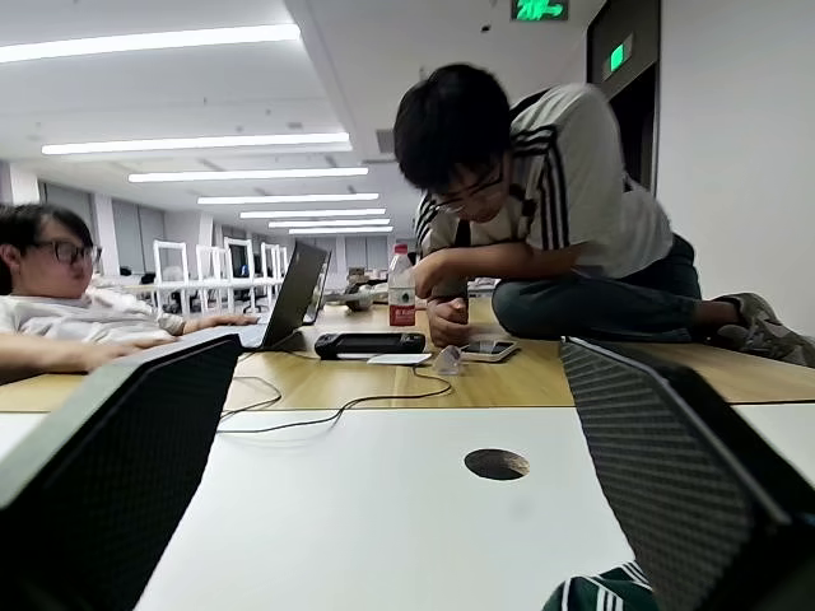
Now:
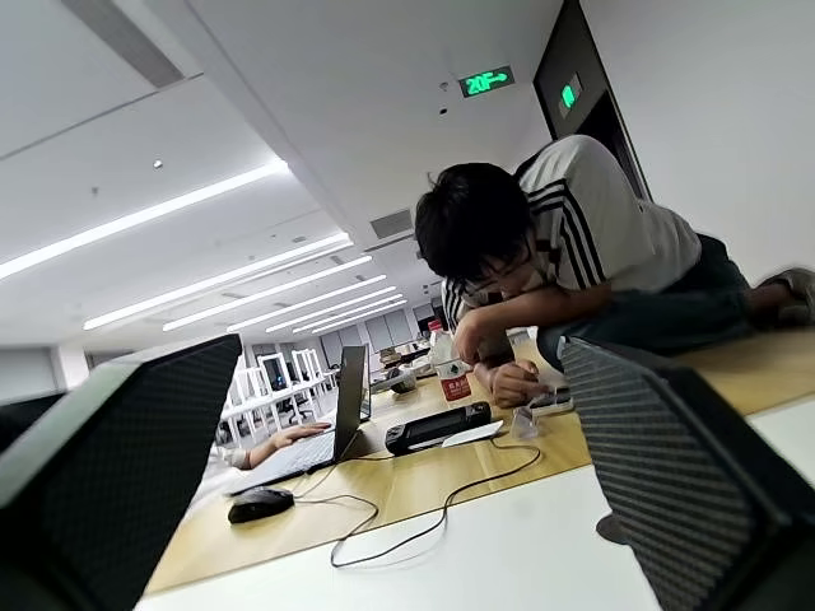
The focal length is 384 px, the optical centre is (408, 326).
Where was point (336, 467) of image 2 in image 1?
[261, 354]
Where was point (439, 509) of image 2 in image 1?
[336, 409]
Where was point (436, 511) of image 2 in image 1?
[332, 409]
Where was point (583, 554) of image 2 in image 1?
[443, 471]
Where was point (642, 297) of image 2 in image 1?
[602, 278]
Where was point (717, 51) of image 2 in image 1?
[773, 59]
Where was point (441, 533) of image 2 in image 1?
[327, 428]
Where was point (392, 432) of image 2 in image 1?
[325, 337]
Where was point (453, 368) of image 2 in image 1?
[405, 296]
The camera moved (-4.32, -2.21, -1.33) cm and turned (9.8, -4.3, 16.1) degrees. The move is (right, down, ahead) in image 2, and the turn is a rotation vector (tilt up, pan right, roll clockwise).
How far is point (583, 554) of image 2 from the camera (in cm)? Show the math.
Same point in image 1: (443, 471)
Lens distortion: small
With the camera's turn undone = (443, 471) rotated by (-9.8, 4.3, -16.1) degrees = (529, 532)
Disparity in x = 529 - 583 = -54 px
Pixels from centre = 529 - 408 = 121 px
Depth = (focal length · move right - pixels from centre · move ahead) / disparity = (384 · (-4.32) - 121 · (-1.33)) / (-54) = (-1658.88 - (-160.93)) / (-54) = -1497.95 / (-54) = 27.7 cm
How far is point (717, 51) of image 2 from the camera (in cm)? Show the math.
Same point in image 1: (773, 59)
Lens distortion: too large to triangulate
Estimated depth ≈ 144.1 cm
